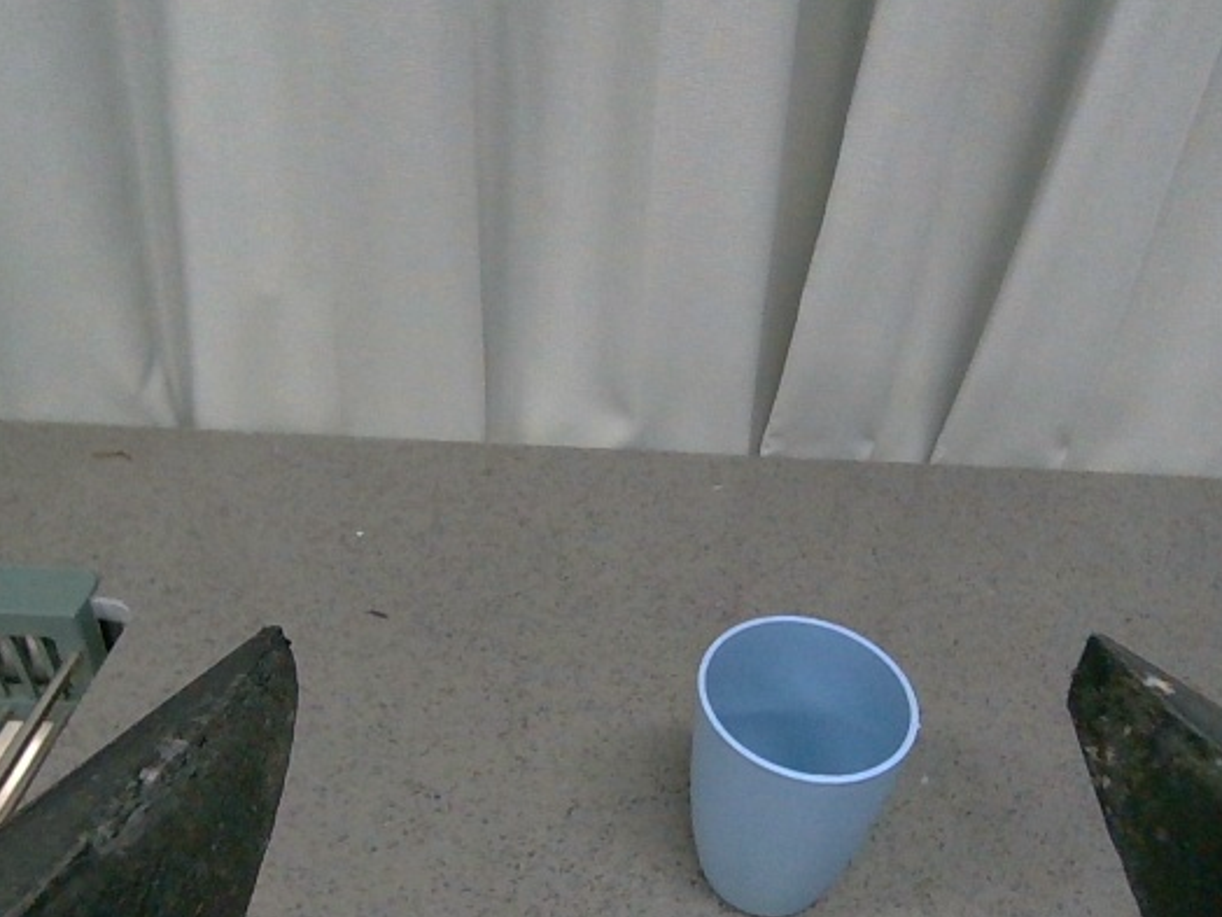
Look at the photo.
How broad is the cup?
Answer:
0.07 m
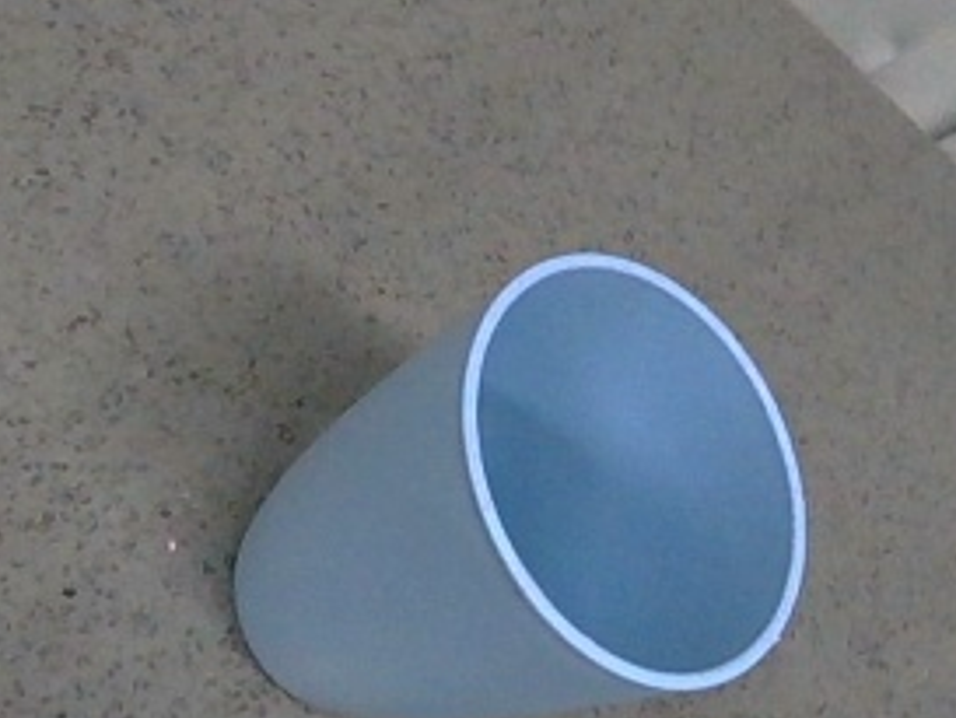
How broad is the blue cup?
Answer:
0.07 m
